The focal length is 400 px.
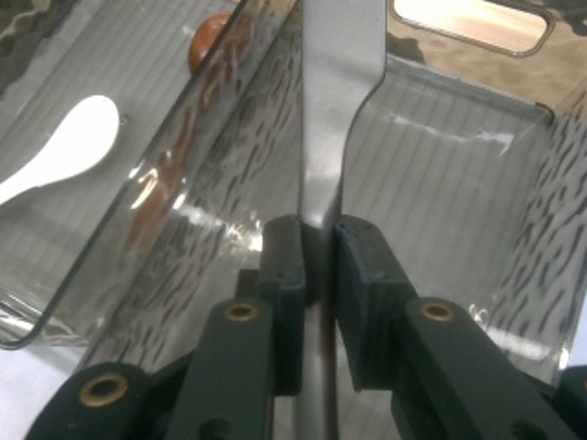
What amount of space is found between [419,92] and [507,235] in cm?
10.3

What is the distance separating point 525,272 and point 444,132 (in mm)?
98

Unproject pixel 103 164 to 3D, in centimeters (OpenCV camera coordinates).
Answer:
(-12.3, -3.6, 25.5)

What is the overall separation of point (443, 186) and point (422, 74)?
7.9 centimetres

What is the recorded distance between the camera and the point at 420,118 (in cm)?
25.2

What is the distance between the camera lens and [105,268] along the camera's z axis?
174 millimetres

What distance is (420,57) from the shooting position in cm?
25.9

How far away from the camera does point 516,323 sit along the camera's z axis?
17.9cm

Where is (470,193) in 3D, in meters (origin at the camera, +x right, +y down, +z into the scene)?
(0.103, -0.016, 0.235)

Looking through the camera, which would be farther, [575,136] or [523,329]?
[575,136]

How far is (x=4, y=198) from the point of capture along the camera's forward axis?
0.23 metres

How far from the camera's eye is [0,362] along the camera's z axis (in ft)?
0.72

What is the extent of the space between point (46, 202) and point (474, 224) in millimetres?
260

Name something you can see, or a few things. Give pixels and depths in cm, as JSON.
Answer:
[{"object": "bin", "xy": [461, 184], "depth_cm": 23.7}, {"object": "knife", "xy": [334, 110], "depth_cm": 8.7}, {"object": "white spoon", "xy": [44, 165], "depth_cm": 23.8}]

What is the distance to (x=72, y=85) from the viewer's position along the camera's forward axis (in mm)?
277

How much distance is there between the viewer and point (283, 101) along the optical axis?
242 mm

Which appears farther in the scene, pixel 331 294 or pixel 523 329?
pixel 523 329

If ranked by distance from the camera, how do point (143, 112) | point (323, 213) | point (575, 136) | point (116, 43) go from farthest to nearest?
point (116, 43)
point (143, 112)
point (575, 136)
point (323, 213)
